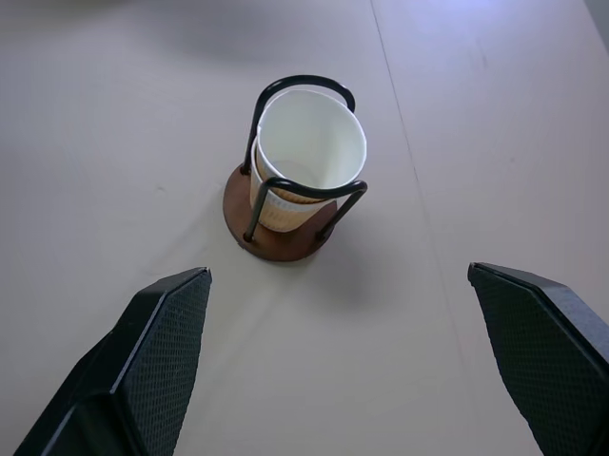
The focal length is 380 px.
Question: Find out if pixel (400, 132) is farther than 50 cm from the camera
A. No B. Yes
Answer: A

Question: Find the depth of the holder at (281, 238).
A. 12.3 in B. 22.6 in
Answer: A

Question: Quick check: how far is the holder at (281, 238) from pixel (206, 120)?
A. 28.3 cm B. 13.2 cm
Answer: B

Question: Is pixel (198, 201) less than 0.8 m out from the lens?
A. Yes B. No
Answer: A

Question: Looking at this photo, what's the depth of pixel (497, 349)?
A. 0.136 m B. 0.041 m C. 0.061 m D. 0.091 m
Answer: D

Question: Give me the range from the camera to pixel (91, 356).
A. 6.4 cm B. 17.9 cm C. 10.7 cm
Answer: A

